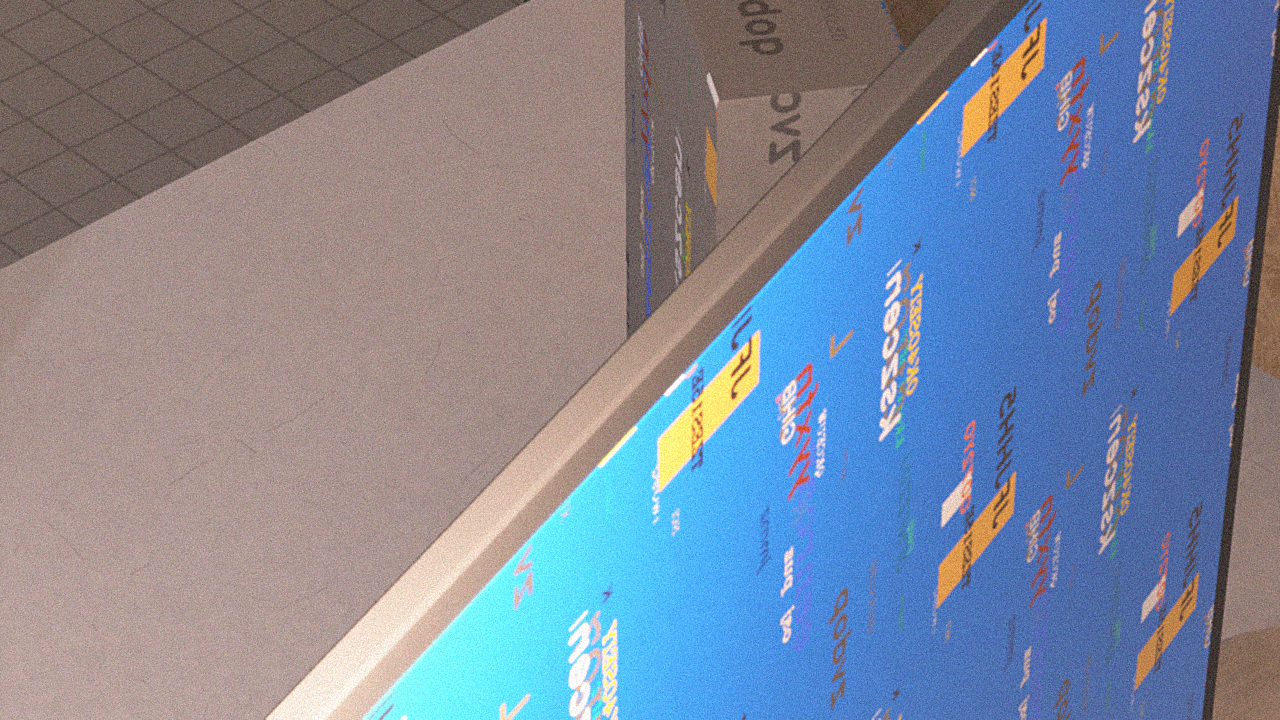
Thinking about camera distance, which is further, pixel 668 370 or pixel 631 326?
pixel 631 326

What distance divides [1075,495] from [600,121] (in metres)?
0.670

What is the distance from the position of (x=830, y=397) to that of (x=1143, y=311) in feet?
0.552

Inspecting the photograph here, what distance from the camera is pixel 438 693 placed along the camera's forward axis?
2.194 ft

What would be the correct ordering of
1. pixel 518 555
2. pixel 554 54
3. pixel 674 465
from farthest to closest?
1. pixel 554 54
2. pixel 674 465
3. pixel 518 555

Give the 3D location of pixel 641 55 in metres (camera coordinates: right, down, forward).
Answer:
(0.000, -0.097, 1.345)

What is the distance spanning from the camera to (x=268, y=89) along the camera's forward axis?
3.171 metres

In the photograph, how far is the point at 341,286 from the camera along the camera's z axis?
149.7 centimetres

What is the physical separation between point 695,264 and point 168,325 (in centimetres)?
26.6

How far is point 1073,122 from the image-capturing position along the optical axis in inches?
33.36

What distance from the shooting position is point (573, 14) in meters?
1.633

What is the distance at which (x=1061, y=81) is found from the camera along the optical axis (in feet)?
2.734

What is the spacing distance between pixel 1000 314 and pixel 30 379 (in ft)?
2.206

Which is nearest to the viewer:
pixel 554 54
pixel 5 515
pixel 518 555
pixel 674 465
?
pixel 518 555

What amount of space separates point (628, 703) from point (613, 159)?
82.9cm

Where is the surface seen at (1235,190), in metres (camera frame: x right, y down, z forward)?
(0.135, -0.038, 0.959)

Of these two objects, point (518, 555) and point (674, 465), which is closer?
point (518, 555)

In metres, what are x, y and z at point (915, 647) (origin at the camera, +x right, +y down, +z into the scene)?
(0.056, 0.059, 0.864)

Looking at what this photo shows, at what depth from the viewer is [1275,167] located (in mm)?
1408

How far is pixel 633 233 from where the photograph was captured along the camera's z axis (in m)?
1.408

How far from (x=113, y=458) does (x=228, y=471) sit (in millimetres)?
40

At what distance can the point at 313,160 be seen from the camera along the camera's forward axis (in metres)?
1.557
